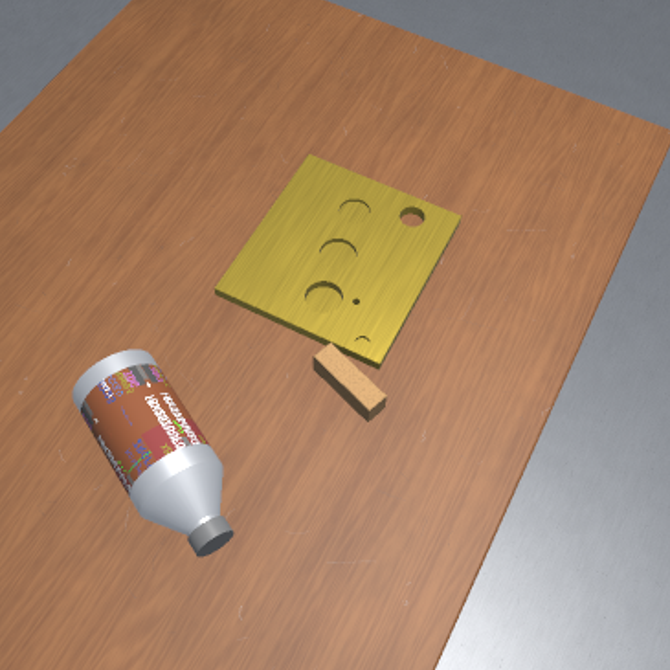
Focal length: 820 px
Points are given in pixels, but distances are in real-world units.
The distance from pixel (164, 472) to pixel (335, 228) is 286 millimetres.
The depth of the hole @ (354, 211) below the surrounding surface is 4 millimetres.
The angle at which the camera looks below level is 60 deg.
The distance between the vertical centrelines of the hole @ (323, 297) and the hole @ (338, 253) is 47 millimetres.
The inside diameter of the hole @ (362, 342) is 13 millimetres.
